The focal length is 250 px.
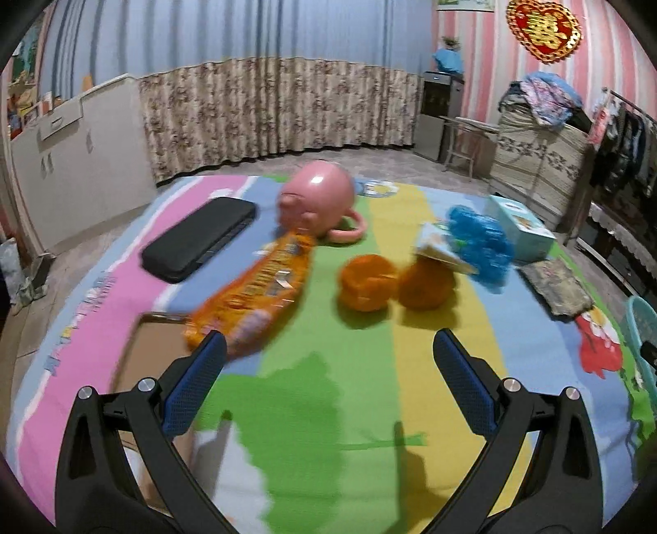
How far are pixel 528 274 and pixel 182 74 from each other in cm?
226.5

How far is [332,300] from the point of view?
210 millimetres

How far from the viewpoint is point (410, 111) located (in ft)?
8.048

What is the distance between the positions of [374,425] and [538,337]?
0.180 metres

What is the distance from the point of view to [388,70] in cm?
206.2

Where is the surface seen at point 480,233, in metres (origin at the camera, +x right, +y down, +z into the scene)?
(0.163, -0.030, 0.237)

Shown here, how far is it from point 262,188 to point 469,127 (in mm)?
2555

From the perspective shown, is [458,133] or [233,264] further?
[458,133]

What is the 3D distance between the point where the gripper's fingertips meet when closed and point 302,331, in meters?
0.059

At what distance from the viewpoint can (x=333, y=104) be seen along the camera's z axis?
2.132 metres

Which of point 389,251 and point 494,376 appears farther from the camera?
point 389,251

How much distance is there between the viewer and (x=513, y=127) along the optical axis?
1431mm

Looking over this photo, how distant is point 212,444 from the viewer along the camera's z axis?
0.360 feet

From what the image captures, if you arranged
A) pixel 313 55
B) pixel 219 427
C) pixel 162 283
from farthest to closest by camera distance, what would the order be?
pixel 313 55 → pixel 162 283 → pixel 219 427

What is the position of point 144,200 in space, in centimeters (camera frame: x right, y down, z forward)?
(-118.4, -39.3, 128.5)

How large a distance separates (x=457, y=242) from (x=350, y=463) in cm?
25.8

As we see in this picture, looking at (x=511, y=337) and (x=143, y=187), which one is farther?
(x=143, y=187)

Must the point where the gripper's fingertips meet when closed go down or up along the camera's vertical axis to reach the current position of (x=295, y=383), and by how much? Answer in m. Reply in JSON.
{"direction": "down", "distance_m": 0.044}

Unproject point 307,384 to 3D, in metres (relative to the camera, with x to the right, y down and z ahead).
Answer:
(-0.013, 0.079, 0.150)

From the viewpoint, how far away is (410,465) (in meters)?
0.106

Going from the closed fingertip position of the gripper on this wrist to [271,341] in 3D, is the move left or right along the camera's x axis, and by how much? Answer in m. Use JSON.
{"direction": "left", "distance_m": 0.041}

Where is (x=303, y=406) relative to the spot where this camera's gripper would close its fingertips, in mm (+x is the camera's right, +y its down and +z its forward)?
(-15, 54, 7)

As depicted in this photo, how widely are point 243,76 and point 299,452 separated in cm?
227.3

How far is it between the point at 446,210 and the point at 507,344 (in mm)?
240

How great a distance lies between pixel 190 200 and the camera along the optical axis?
1.106 ft

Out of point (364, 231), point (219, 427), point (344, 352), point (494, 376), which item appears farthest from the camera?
point (364, 231)

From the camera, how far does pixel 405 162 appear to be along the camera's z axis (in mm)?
2277
